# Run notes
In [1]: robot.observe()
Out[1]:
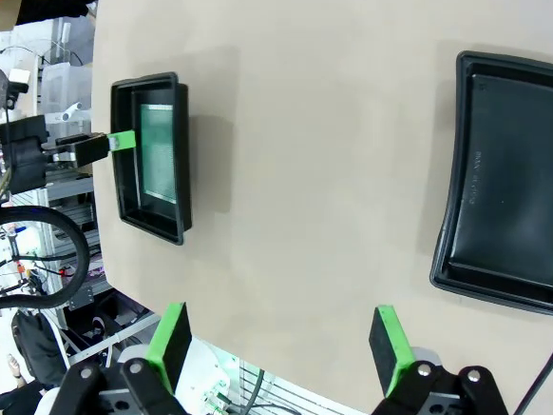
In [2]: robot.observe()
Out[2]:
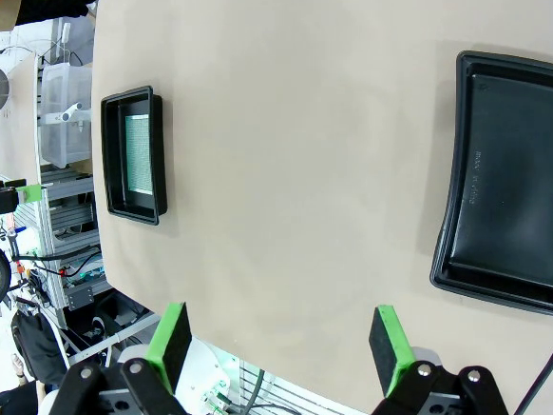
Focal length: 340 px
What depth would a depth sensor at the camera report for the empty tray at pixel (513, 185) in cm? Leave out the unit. 23.2
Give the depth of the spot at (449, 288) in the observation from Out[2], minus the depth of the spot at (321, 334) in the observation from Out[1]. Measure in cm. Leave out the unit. -11.9
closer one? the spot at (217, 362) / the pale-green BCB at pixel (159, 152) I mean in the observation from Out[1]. pale-green BCB at pixel (159, 152)
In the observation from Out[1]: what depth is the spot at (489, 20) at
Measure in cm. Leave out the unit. 21.2
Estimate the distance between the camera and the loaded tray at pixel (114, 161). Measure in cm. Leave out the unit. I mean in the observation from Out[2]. 50.5
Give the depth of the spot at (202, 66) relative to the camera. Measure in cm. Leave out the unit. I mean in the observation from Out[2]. 38.7
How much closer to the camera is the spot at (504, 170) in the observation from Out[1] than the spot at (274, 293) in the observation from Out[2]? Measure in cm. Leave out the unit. 15.9
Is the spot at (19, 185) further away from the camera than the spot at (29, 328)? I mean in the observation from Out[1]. No
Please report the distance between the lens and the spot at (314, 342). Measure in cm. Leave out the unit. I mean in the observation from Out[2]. 37.6
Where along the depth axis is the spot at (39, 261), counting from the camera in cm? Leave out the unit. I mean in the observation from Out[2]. 131.5
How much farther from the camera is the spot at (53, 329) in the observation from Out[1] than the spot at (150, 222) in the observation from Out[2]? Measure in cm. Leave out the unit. 87.4
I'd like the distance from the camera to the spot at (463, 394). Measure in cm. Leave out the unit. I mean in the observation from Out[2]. 8.0
